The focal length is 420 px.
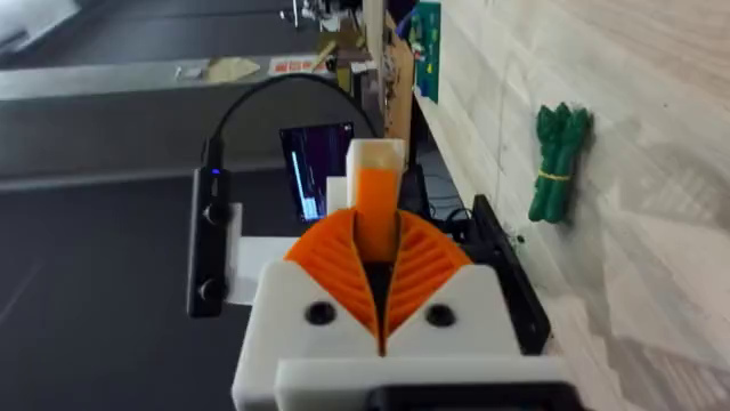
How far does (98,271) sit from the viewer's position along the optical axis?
2.948 metres

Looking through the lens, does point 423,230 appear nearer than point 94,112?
Yes

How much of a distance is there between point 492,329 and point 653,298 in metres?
0.186

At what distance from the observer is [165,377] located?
7.647ft

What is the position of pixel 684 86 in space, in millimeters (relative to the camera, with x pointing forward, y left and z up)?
(221, -167, 60)

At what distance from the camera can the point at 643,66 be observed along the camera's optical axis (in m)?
0.249

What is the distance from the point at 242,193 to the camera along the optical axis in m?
3.786

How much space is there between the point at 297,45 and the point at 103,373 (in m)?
4.083

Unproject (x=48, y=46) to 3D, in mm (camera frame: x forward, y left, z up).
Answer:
(4846, 3742, 1781)

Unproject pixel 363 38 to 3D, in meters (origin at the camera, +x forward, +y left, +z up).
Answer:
(3.272, 0.052, 1.264)

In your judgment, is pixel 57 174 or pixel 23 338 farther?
pixel 57 174

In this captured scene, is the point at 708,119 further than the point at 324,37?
No

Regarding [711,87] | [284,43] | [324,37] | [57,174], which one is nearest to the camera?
[711,87]

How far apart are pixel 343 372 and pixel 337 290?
45 millimetres

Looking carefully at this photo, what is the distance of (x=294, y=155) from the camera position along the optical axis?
2.255m

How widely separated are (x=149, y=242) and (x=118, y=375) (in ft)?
3.683

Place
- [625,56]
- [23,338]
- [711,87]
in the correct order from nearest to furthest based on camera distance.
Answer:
[711,87] < [625,56] < [23,338]

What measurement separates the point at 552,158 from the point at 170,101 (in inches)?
144.30

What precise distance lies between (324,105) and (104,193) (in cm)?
209.1

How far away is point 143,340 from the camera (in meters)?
2.514

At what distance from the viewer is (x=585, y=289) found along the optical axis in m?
0.326

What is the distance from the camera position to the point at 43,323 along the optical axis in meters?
2.588

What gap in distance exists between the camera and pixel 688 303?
22.9cm
